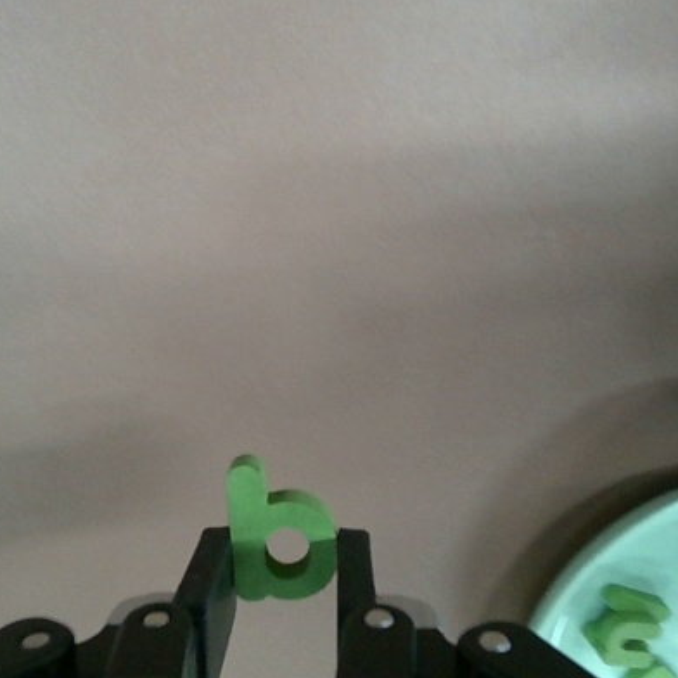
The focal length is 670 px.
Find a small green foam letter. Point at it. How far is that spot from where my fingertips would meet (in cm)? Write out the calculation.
Where the fingertips would meet: pixel (283, 592), depth ≈ 16.4 cm
Small green foam letter: pixel (260, 512), depth ≈ 15.2 cm
Forward = object depth - fingertip depth = 15.2 - 16.4 = -1.2 cm
Right of the fingertips ≈ -0.4 cm
Down from the fingertips ≈ -2.3 cm
Total distance = √(forward² + right² + down²) = √((-1.2)² + (-0.4)² + (-2.3)²) = 2.6 cm
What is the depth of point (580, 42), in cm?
23.8
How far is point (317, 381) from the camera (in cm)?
25.8
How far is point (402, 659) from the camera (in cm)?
10.6
